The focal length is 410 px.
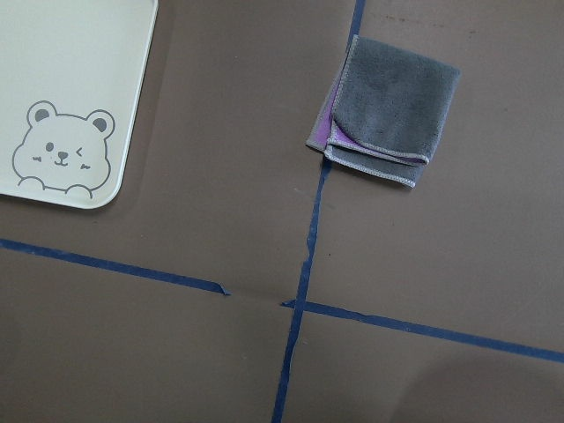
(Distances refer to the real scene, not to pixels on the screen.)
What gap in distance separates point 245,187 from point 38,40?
29.5 cm

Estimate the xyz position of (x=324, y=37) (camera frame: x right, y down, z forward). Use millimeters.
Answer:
(46, -191, 450)

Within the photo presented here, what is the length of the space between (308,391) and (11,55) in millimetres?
499

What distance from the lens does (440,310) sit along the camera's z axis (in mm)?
418

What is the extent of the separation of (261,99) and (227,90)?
0.127 feet

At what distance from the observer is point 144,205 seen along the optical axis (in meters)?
0.443

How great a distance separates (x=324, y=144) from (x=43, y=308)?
1.147 ft

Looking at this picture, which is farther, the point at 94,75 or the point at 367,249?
the point at 94,75

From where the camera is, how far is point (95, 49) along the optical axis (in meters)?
0.461

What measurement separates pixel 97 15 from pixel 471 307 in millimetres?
519

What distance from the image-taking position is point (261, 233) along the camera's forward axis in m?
0.434

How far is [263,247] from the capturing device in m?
0.433

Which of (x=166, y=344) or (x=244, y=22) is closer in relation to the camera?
(x=166, y=344)

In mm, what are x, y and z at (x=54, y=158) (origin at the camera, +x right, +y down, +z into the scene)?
(-253, -58, 451)

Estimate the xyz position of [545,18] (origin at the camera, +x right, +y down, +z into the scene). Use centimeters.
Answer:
(28.5, -20.9, 44.1)

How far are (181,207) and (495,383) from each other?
0.370 m

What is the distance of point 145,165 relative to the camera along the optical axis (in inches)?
17.58

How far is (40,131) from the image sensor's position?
0.454 m

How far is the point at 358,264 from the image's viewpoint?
426mm

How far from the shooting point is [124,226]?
442 millimetres
